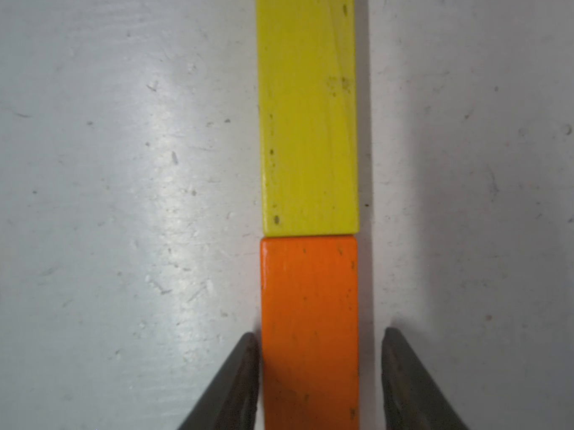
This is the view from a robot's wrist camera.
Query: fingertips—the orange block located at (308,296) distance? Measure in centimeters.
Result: 2.4 centimeters
